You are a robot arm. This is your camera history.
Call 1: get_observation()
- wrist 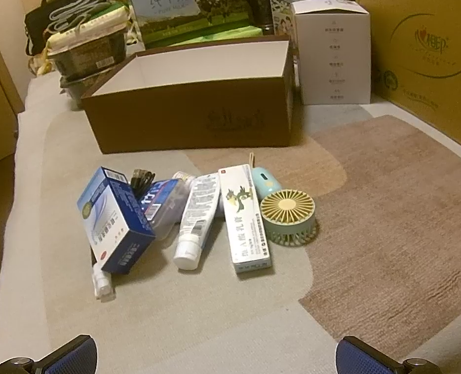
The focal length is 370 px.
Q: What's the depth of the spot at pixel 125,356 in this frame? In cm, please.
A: 32.3 centimetres.
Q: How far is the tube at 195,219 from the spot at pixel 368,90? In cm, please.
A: 43.4 centimetres.
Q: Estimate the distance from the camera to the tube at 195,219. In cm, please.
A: 43.1 centimetres.
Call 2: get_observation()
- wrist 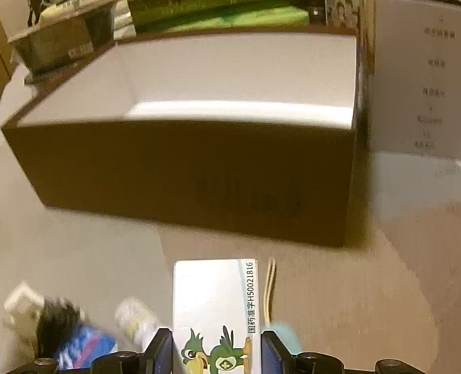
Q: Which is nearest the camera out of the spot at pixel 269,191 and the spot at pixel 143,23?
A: The spot at pixel 269,191.
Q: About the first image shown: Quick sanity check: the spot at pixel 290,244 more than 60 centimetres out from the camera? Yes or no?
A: No.
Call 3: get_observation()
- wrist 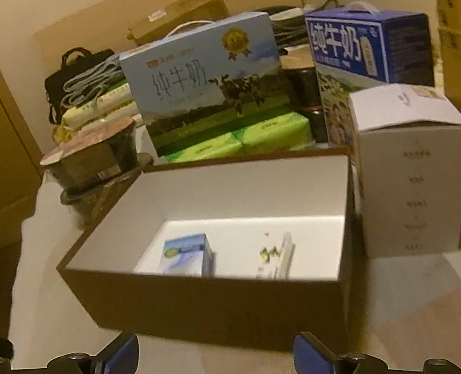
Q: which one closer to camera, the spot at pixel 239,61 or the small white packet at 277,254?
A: The small white packet at 277,254.
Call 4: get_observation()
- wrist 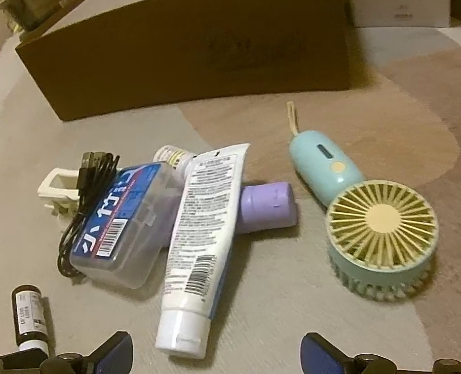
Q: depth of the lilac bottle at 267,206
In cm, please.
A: 22.2 centimetres.
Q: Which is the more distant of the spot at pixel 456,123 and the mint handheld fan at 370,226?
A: The spot at pixel 456,123.
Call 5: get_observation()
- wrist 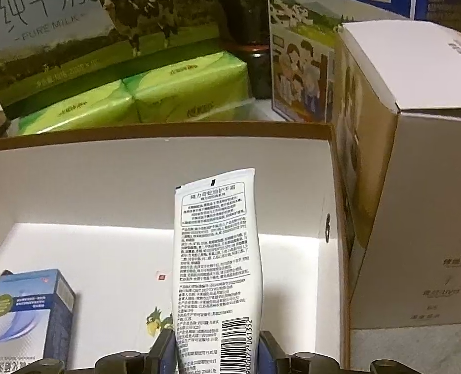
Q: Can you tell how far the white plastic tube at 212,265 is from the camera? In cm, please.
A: 14.6 centimetres.
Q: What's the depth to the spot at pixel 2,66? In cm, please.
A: 33.9 centimetres.
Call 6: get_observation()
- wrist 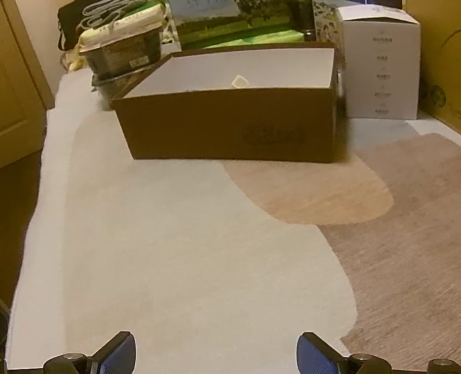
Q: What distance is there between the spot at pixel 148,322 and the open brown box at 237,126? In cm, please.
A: 30.6 centimetres.
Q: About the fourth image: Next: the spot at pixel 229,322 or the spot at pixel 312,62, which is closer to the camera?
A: The spot at pixel 229,322.
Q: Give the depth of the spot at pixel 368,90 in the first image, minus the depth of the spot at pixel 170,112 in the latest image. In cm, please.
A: 9.9 centimetres.
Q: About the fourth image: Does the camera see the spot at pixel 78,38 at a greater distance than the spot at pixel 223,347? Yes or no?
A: Yes.
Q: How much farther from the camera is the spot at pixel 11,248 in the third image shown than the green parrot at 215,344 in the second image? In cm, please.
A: 166.8 centimetres.
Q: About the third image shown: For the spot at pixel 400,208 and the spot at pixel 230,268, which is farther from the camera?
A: The spot at pixel 230,268.
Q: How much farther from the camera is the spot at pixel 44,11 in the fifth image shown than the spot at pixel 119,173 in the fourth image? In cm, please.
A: 5.9 centimetres.
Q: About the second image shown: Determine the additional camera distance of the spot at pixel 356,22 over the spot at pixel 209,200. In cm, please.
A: 21.7 centimetres.
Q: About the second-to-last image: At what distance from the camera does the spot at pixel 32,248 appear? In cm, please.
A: 34.3 centimetres.
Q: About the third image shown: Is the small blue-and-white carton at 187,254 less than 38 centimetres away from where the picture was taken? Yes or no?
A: No.
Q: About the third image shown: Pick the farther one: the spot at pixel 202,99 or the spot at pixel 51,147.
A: The spot at pixel 51,147.
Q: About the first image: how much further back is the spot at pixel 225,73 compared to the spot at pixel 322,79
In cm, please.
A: 11.7 centimetres.
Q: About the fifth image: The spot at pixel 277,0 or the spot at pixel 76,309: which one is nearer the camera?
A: The spot at pixel 76,309.
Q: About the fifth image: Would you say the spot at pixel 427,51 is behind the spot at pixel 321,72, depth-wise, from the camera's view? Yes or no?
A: No.
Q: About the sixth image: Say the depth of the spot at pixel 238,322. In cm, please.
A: 33.9 centimetres.
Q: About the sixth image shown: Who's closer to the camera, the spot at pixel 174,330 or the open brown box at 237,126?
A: The spot at pixel 174,330.
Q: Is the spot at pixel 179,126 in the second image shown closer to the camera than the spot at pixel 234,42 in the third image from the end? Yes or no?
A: Yes.
